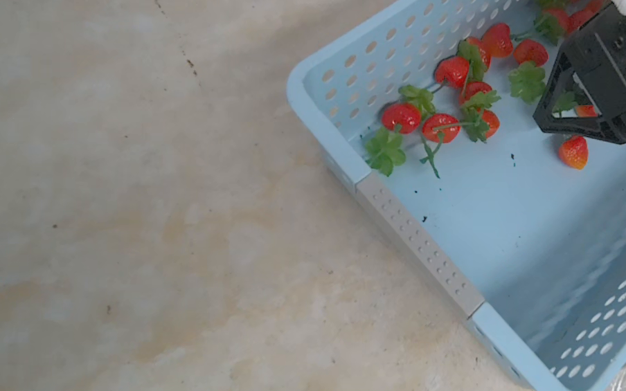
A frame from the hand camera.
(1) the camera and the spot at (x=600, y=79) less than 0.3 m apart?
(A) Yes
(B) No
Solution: A
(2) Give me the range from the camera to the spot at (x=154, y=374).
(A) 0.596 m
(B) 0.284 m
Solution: B
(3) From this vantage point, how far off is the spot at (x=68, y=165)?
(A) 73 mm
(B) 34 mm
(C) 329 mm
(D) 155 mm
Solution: C
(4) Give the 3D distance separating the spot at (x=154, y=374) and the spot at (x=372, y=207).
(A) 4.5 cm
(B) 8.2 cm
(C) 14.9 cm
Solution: C
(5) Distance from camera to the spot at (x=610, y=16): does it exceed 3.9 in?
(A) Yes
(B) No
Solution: A
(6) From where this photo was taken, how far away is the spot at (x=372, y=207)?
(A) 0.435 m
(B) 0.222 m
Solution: B
